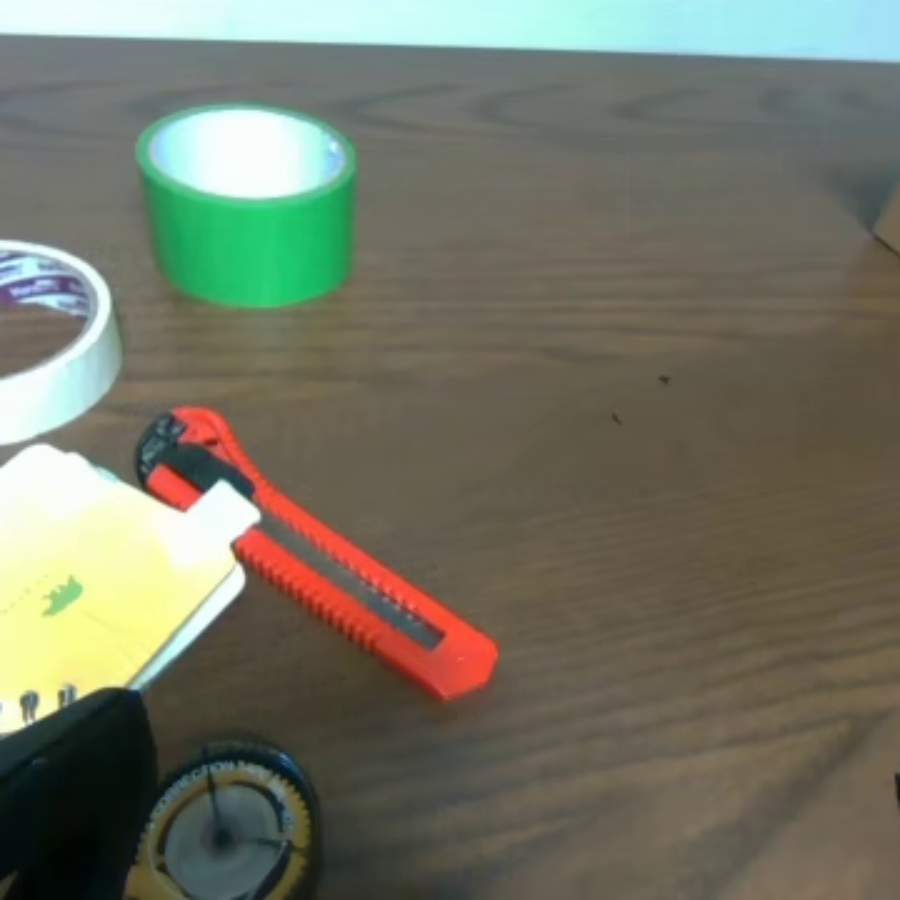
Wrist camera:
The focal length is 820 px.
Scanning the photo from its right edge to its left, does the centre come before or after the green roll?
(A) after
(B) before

B

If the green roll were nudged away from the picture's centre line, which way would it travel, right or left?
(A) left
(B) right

A

